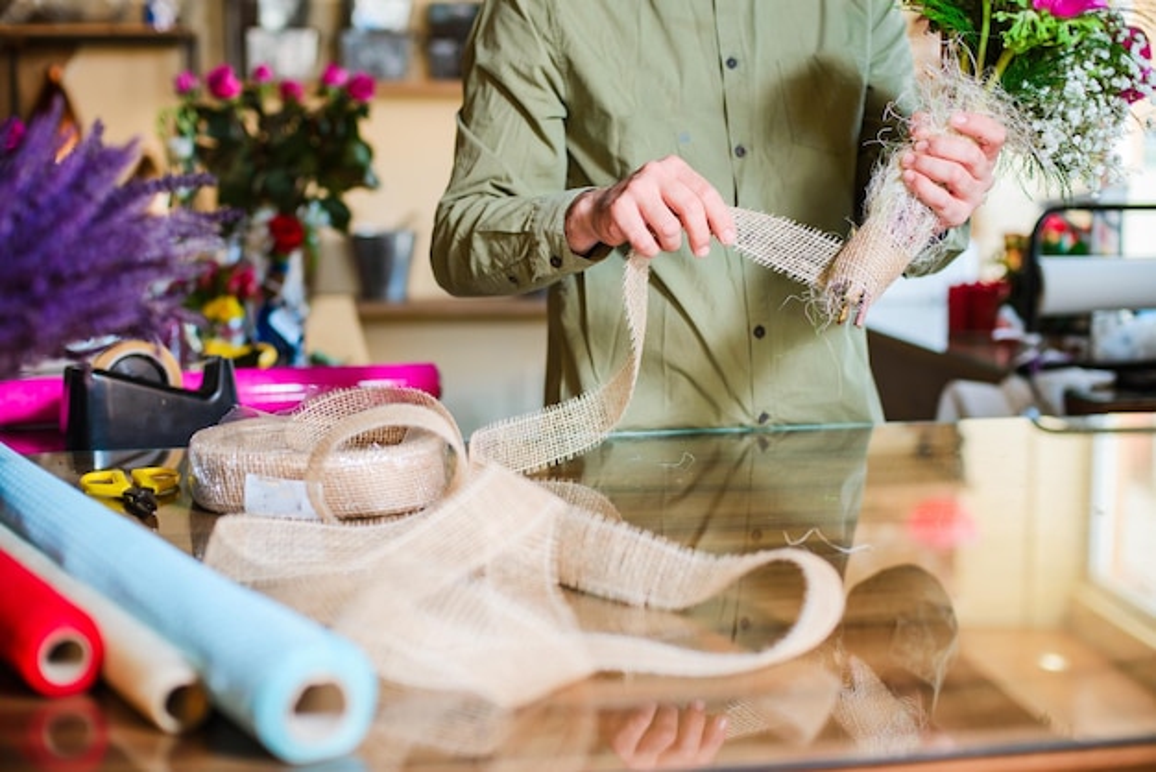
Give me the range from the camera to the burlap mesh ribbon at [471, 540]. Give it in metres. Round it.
1.78 m
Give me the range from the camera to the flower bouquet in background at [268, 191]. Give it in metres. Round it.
3.27 m
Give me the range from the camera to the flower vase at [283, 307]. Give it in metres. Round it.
3.22 m
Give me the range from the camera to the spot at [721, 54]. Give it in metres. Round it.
2.32 m
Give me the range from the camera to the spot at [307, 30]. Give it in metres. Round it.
4.36 m
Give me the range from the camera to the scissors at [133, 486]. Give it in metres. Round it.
2.01 m
